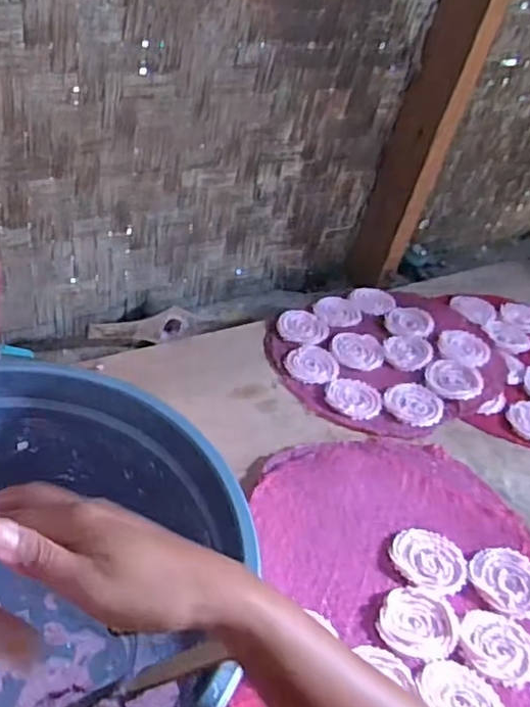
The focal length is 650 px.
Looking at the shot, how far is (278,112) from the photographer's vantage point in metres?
1.056

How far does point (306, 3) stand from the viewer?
3.125 feet

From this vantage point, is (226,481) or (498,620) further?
(498,620)

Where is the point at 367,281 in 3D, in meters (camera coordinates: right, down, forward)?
(0.181, -0.137, 1.307)

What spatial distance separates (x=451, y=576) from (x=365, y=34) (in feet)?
2.589

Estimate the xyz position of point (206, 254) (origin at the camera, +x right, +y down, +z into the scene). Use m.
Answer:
(-0.115, -0.174, 1.157)

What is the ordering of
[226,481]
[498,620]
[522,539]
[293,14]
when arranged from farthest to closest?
1. [293,14]
2. [522,539]
3. [498,620]
4. [226,481]

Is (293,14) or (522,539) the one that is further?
(293,14)

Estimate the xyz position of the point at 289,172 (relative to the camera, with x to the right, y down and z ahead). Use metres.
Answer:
(0.029, -0.309, 1.141)

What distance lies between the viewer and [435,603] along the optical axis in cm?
70.3

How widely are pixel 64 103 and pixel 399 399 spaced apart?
0.622m

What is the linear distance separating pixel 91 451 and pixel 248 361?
0.372 m

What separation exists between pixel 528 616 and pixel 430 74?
808 millimetres

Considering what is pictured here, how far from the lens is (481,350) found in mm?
1062

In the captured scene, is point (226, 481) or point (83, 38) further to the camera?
point (83, 38)

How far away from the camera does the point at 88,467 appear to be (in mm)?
681

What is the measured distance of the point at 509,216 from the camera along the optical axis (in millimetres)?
1549

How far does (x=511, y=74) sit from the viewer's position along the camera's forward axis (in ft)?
4.027

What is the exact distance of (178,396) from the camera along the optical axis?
0.926m

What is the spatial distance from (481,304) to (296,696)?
0.930 m

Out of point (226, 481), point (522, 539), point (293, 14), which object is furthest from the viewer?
point (293, 14)

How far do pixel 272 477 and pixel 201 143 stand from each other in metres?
0.535

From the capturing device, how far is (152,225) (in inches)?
41.75
